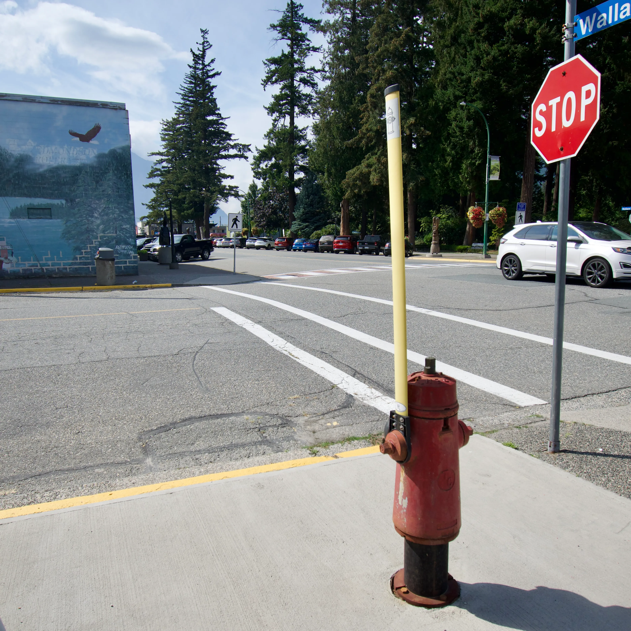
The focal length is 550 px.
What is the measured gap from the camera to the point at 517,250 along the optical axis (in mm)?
14797

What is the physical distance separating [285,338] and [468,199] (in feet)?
127

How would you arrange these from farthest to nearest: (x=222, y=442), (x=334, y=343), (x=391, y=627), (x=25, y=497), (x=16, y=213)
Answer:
(x=16, y=213)
(x=334, y=343)
(x=222, y=442)
(x=25, y=497)
(x=391, y=627)

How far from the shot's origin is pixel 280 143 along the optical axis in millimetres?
60656

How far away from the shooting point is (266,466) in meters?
3.85

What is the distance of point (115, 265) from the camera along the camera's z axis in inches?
812

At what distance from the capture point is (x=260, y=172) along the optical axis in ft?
214

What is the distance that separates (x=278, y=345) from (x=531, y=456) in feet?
14.1

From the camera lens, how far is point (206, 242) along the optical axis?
34156mm

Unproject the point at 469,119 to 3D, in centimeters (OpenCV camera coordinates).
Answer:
(1002, -1274, 3547)

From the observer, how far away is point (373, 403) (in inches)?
208

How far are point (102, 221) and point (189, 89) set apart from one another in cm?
5373

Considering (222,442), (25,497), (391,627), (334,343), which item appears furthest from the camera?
(334,343)

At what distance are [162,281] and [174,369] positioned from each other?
12.2 m

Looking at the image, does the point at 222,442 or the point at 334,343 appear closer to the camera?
the point at 222,442

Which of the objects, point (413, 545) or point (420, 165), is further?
point (420, 165)

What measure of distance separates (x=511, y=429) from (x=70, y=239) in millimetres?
18945

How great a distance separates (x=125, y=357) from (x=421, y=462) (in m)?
5.59

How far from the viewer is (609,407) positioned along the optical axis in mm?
5047

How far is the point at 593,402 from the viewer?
525 cm

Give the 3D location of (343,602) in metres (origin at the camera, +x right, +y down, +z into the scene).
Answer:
(0.12, 1.25, 2.37)

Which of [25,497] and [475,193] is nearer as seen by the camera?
[25,497]

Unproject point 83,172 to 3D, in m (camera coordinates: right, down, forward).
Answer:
(-8.37, -5.17, 19.72)
